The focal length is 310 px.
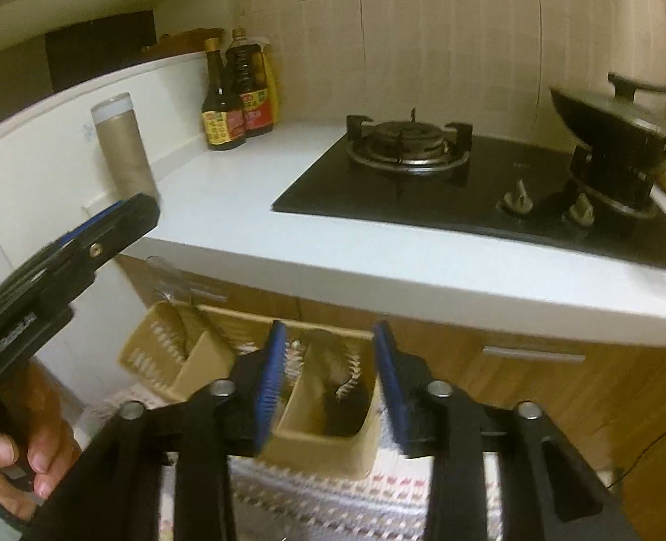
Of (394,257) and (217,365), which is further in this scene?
(394,257)

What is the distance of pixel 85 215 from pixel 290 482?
1.701 ft

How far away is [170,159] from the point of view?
22.14 inches

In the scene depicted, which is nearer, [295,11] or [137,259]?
[137,259]

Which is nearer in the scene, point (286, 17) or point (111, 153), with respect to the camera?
point (111, 153)

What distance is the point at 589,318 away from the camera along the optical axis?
0.22m

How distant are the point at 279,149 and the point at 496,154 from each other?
435 millimetres

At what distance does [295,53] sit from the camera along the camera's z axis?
2.169ft

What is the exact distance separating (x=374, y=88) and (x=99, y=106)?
0.63m

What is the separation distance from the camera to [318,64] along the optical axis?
2.193 feet

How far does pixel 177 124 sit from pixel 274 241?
468mm

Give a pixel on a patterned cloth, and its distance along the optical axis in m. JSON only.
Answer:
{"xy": [358, 496], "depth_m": 0.216}

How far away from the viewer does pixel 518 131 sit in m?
0.61

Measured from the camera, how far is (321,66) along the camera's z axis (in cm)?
67.1

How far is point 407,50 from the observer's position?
0.58 metres

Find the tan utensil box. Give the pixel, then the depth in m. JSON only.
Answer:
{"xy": [318, 446], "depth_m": 0.145}

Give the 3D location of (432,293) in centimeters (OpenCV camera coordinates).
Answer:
(9.0, 2.1, 26.6)

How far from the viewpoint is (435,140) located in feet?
1.48

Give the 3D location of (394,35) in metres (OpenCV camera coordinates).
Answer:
(0.149, -0.564, 0.562)
